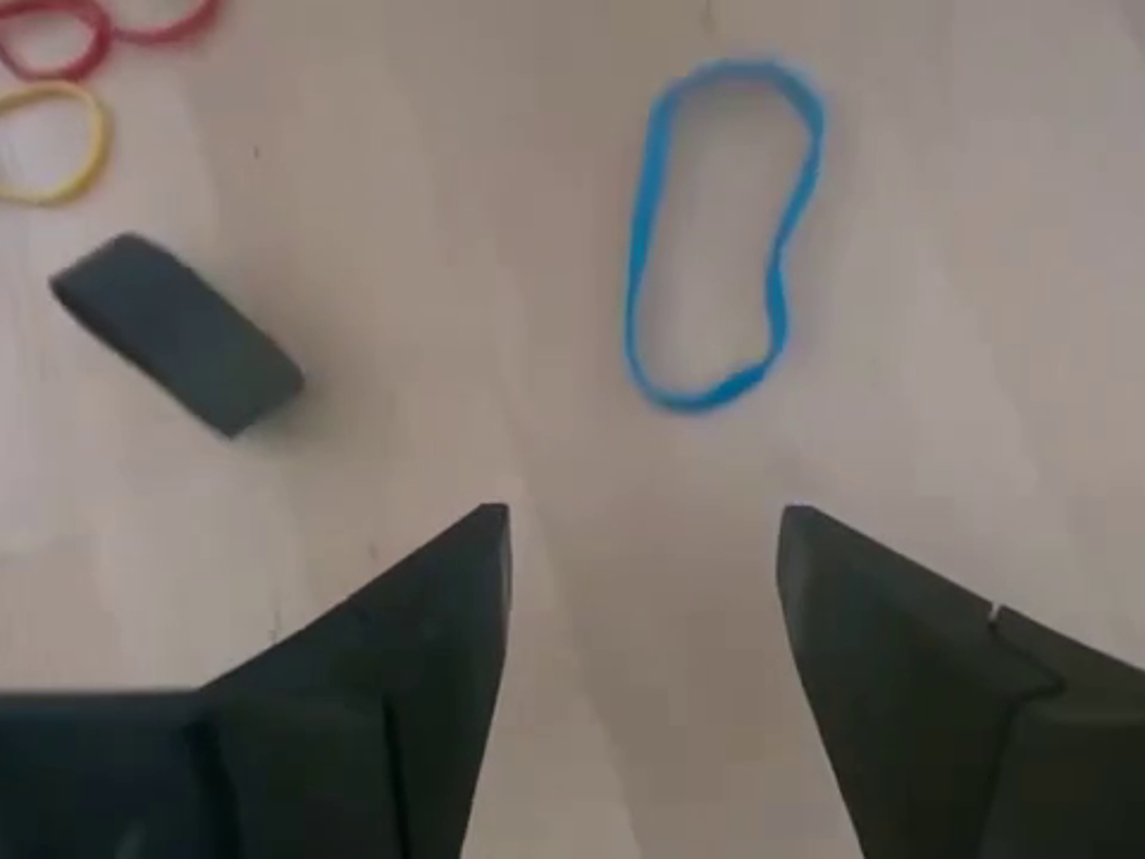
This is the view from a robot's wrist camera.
### How wide must the gripper open to fit around the small dark block?
0.8 in

### What's the real length of the small dark block, longest dimension?
2.0 in

